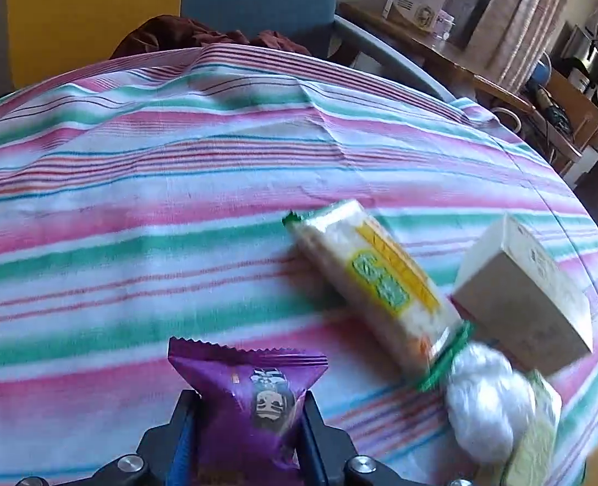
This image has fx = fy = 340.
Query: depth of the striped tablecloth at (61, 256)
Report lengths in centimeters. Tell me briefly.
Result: I'd say 13.3 cm.
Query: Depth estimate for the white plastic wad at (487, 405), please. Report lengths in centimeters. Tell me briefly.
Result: It's roughly 11.7 cm from the lens.
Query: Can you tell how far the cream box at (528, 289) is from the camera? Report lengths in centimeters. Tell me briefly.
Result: It's about 15.9 cm away.
